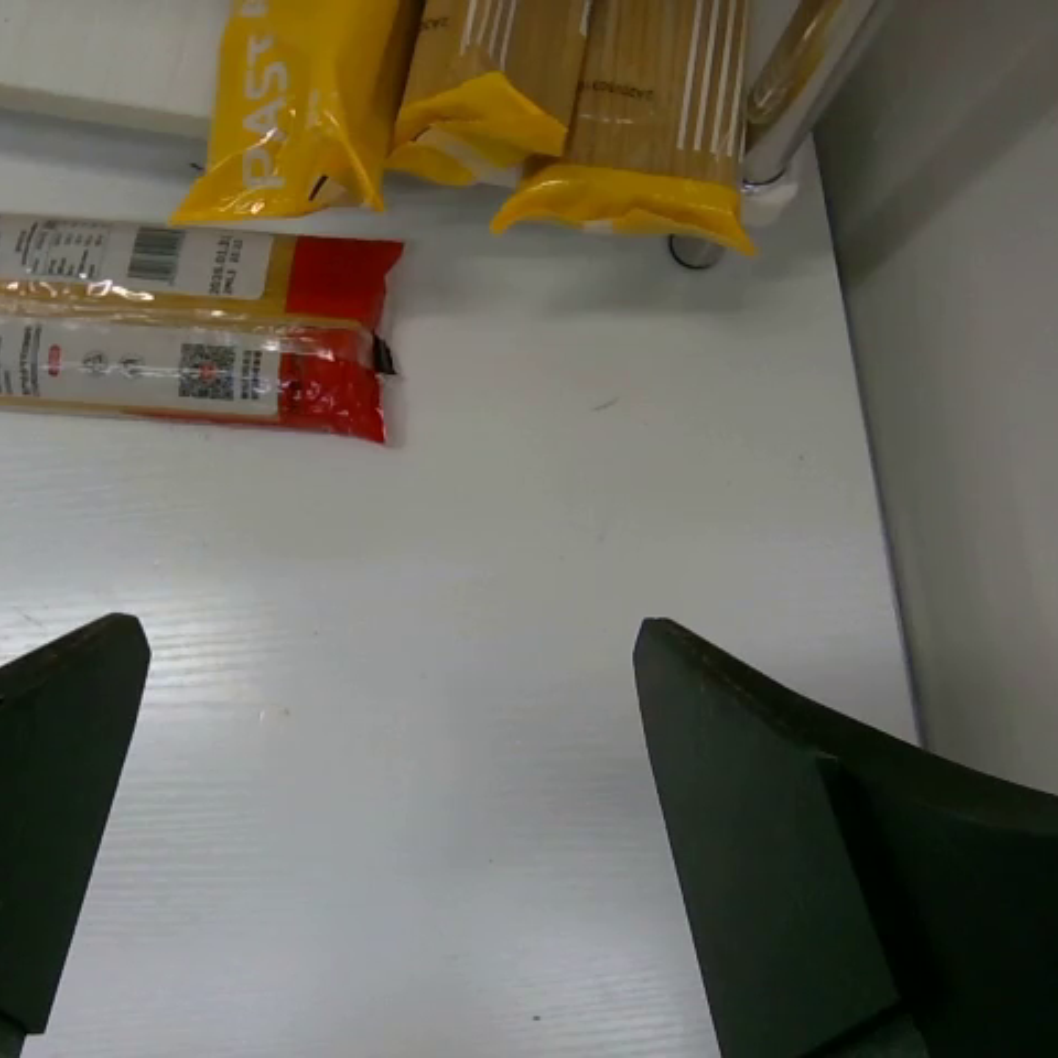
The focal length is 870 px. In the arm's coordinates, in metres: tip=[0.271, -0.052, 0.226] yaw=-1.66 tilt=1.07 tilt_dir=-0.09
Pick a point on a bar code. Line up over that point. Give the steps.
Bar code: pixel (208, 364)
Where the gripper would land: (416, 672)
Gap right in the picture: about -0.085 m
Gap up in the picture: about 0.125 m
Picture right, in the arm's axes = (cos(yaw), sin(yaw)) = (cos(-1.66), sin(-1.66)) = (-0.089, -0.996)
Picture up, in the arm's axes = (-sin(yaw), cos(yaw)) = (0.996, -0.089)
Move = gap right * picture right + gap up * picture up = -0.085 * (-0.089, -0.996) + 0.125 * (0.996, -0.089) = (0.132, 0.074) m
New position = tip + move = (0.271, -0.052) + (0.132, 0.074) = (0.403, 0.022) m
Length of the move = sqrt(0.132^2 + 0.074^2) = 0.151 m
Lined up before moving (within 0.02 m)? 0.151 >= 0.02, so no
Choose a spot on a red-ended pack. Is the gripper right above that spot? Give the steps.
Red-ended pack: pixel (51, 314)
Where the gripper would land: (416, 672)
Gap right in the picture: about -0.152 m
Gap up in the picture: about 0.147 m
Picture right, in the arm's axes = (cos(yaw), sin(yaw)) = (cos(-1.66), sin(-1.66)) = (-0.089, -0.996)
Picture up, in the arm's axes = (-sin(yaw), cos(yaw)) = (0.996, -0.089)
Move = gap right * picture right + gap up * picture up = -0.152 * (-0.089, -0.996) + 0.147 * (0.996, -0.089) = (0.160, 0.138) m
New position = tip + move = (0.271, -0.052) + (0.160, 0.138) = (0.431, 0.086) m
Length of the move = sqrt(0.160^2 + 0.138^2) = 0.211 m
Lined up (within 0.02 m)? 0.211 >= 0.02, so no
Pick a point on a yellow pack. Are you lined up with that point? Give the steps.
Yellow pack: pixel (309, 87)
Where the gripper would land: (416, 672)
Gap right in the picture: about -0.033 m
Gap up in the picture: about 0.184 m
Picture right, in the arm's axes = (cos(yaw), sin(yaw)) = (cos(-1.66), sin(-1.66)) = (-0.089, -0.996)
Picture up, in the arm's axes = (-sin(yaw), cos(yaw)) = (0.996, -0.089)
Move = gap right * picture right + gap up * picture up = -0.033 * (-0.089, -0.996) + 0.184 * (0.996, -0.089) = (0.186, 0.016) m
New position = tip + move = (0.271, -0.052) + (0.186, 0.016) = (0.457, -0.036) m
Length of the move = sqrt(0.186^2 + 0.016^2) = 0.187 m
Lined up (within 0.02 m)? 0.187 >= 0.02, so no
